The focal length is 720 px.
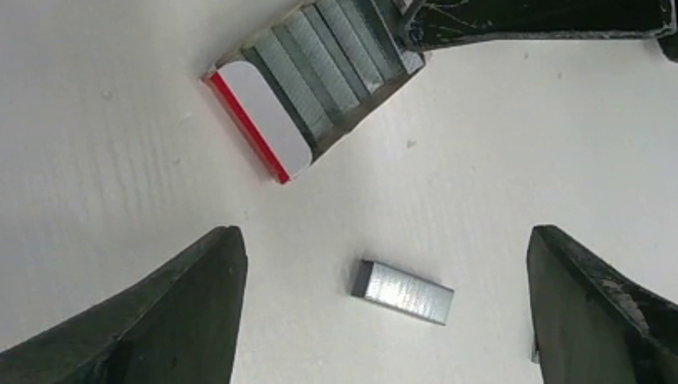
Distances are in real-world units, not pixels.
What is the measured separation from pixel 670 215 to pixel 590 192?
0.06 m

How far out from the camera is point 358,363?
9.26 inches

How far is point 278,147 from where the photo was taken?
213 millimetres

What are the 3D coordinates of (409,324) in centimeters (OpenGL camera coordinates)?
(2.4, -4.5, -24.7)

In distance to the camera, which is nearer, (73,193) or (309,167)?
(73,193)

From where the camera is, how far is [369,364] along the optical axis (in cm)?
23.8

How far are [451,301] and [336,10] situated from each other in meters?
0.10

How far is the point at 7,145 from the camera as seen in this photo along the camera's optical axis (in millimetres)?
180

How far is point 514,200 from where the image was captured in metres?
0.28

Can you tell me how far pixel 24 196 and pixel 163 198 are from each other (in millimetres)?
35

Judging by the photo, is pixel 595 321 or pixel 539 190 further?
pixel 539 190

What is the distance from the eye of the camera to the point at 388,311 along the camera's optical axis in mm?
242

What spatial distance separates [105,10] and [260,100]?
0.05 meters

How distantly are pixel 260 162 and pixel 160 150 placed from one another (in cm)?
3.0

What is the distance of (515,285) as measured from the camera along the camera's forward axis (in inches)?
10.81

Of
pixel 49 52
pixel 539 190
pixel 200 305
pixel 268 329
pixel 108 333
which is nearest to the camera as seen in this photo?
pixel 108 333

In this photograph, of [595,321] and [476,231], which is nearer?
[595,321]

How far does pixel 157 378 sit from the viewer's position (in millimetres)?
96

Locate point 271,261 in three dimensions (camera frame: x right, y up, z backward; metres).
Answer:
(-0.020, -0.021, -0.219)

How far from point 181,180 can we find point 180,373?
0.10m

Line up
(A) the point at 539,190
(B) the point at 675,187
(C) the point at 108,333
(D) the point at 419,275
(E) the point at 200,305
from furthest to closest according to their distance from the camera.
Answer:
(B) the point at 675,187, (A) the point at 539,190, (D) the point at 419,275, (E) the point at 200,305, (C) the point at 108,333

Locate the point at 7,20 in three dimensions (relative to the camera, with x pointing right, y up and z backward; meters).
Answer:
(-0.081, 0.042, -0.180)

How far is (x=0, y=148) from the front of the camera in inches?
7.05
